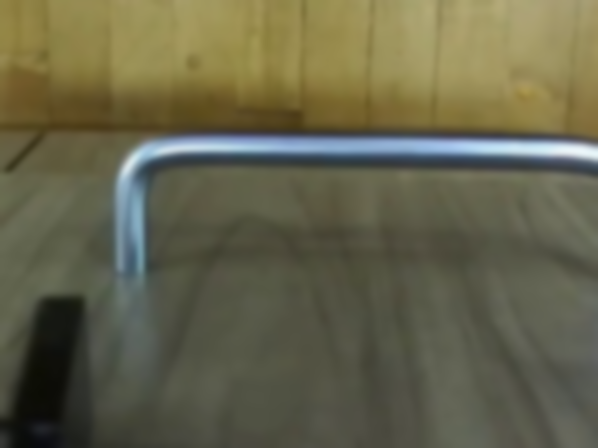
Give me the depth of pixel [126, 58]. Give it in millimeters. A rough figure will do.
929

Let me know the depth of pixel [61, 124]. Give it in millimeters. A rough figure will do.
946

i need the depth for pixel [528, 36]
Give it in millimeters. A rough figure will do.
930

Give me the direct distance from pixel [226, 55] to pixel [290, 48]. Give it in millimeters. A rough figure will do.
56

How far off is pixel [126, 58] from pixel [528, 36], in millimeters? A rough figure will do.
349

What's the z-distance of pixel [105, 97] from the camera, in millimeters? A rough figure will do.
938

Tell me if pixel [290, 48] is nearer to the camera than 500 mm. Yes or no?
no

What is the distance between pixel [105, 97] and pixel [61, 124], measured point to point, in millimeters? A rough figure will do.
50

